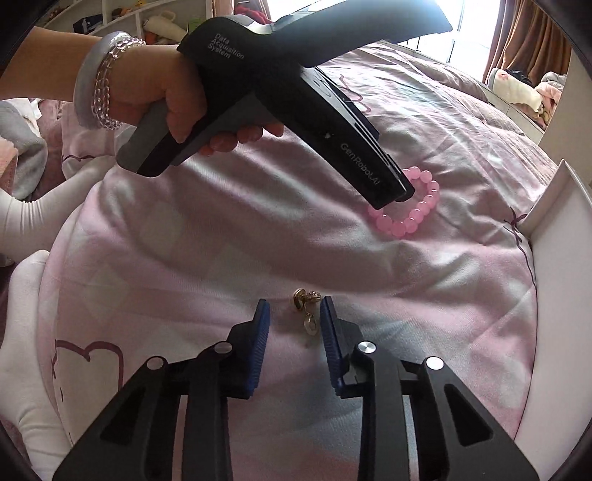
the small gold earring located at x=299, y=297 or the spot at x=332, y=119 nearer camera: the spot at x=332, y=119
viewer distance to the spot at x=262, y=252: 14 cm
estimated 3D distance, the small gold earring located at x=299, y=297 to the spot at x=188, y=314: 7 cm
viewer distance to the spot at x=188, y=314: 12 cm
